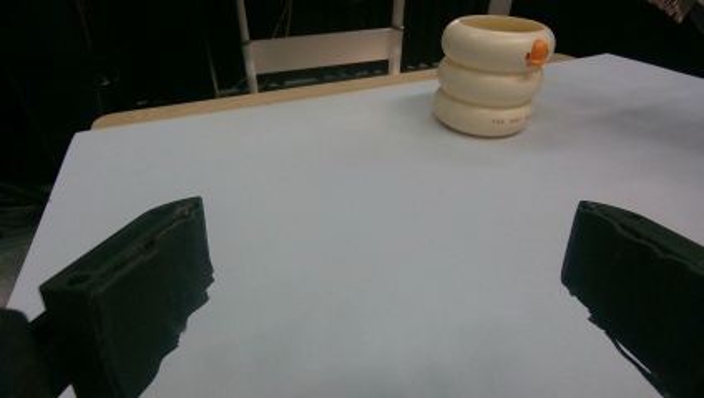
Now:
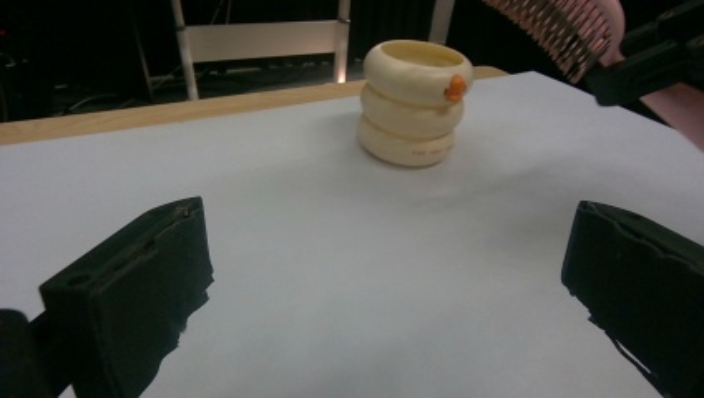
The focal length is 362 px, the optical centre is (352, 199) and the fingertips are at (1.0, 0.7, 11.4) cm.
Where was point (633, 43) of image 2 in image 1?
out of view
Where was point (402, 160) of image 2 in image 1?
[481, 130]
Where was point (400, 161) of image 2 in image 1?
[479, 132]
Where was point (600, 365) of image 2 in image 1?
out of view
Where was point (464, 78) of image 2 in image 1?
[546, 43]
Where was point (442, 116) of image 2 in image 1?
[523, 83]
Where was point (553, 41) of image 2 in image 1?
out of view
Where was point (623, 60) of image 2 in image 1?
out of view
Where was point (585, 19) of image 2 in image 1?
out of view
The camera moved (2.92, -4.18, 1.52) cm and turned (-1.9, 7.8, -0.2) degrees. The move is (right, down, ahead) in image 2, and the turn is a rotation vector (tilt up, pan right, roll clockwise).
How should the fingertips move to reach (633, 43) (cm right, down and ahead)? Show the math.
Same point in image 1: out of view, so can't triangulate
Estimated depth ≈ 21.4 cm
Right of the camera ≈ 16.8 cm
Down from the camera ≈ -9.3 cm
From the fingertips = (right, down, depth) − fingertips = (16.8, -9.3, 21.4) − (1.0, 0.7, 11.4) = (15.8, -10.0, 10.0) cm
Between the fingers? no
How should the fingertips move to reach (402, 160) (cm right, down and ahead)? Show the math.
Same point in image 1: (481, 130)
Lens distortion: small
With the camera's turn undone = (481, 130) rotated by (1.9, -7.8, 0.2) degrees = (429, 121)
Shift in y = 121 − 160 = -39 px
Pixels from centre = 121 − 199 = -78 px
Depth = (focal length × move down − pixels from centre × move ahead) / shift = (362 × (-4.18) − (-78) × 1.52) / (-39) = (-1513.16 − (-118.56)) / (-39) = -1394.6 / (-39) = 35.8 cm
Right of the camera = (x − centre x) × depth / focal length = (402 − 352) × 35.8 / 362 = 4.9 cm
Down from the camera = (y − centre y) × depth / focal length = (160 − 199) × 35.8 / 362 = -3.9 cm
From the fingertips = (right, down, depth) − fingertips = (4.9, -3.9, 35.8) − (1.0, 0.7, 11.4) = (3.9, -4.6, 24.4) cm
Between the fingers? no
